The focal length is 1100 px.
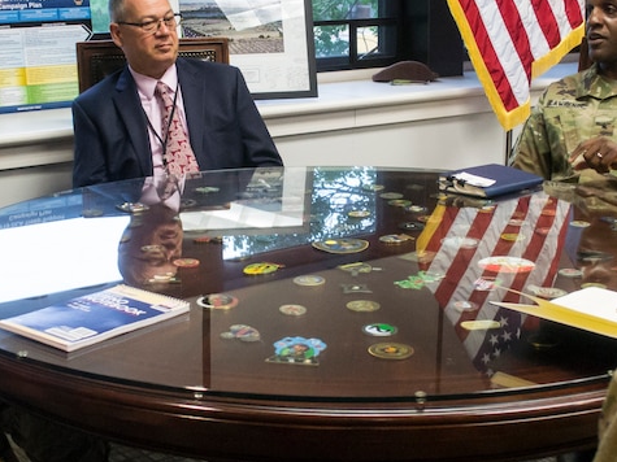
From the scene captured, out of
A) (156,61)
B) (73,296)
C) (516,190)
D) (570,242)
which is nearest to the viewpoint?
(73,296)

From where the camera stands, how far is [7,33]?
3.75 m

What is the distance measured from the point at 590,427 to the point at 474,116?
3.24 metres

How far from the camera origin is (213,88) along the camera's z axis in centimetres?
338

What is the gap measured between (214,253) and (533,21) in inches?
104

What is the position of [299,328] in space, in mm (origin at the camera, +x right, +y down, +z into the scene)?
(-14, 144, 1626)

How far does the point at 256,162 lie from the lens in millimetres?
3403

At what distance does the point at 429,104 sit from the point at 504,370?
298 cm

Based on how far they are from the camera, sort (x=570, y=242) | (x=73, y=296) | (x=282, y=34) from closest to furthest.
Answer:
(x=73, y=296) → (x=570, y=242) → (x=282, y=34)

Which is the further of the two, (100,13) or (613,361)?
(100,13)

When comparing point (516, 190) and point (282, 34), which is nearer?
point (516, 190)

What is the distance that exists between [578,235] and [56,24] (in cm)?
233

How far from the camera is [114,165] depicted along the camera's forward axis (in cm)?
319

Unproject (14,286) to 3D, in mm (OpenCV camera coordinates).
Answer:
(-501, 94, 1869)

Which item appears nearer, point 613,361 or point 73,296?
point 613,361

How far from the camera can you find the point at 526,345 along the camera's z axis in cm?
157

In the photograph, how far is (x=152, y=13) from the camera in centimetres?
317

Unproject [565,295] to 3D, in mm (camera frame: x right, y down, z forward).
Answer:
(407, 101, 1769)

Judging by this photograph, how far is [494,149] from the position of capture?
468cm

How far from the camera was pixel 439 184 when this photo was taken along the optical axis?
2693 millimetres

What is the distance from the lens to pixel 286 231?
7.31 feet

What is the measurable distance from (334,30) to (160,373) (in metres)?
3.39

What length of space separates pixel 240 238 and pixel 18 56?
1927 mm
